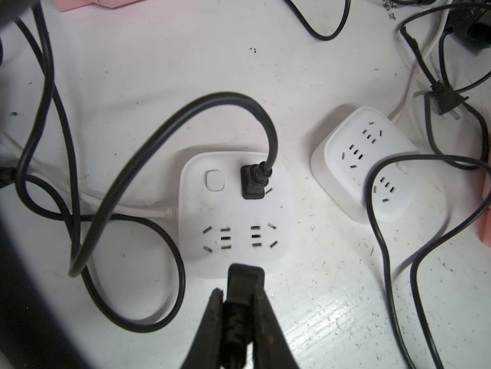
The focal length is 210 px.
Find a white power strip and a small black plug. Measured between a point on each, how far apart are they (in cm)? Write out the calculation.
White power strip: pixel (231, 228), depth ≈ 16.8 cm
Small black plug: pixel (253, 177), depth ≈ 15.9 cm
Offset across the image ≈ 4.2 cm
Depth offset = 16.8 - 15.9 = 0.9 cm
Total distance = √(offset across the image² + depth offset²) = √(4.2² + 0.9²) = 4.3 cm
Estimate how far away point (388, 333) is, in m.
0.20
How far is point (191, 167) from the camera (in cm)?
17.3
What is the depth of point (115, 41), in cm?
22.4
